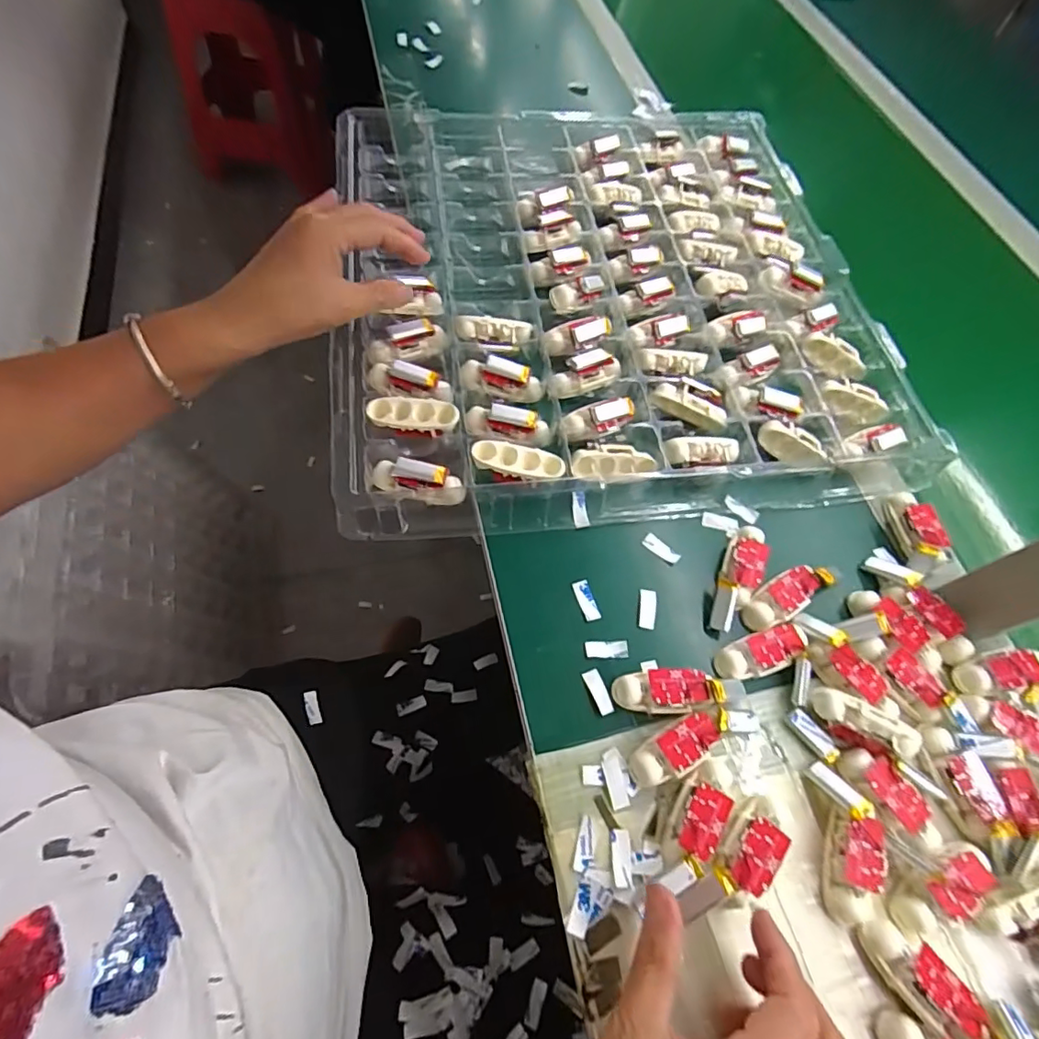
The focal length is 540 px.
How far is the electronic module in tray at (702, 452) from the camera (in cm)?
40.1
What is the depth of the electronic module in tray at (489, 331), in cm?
44.3
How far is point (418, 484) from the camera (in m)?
0.368
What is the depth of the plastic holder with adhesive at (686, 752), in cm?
32.0
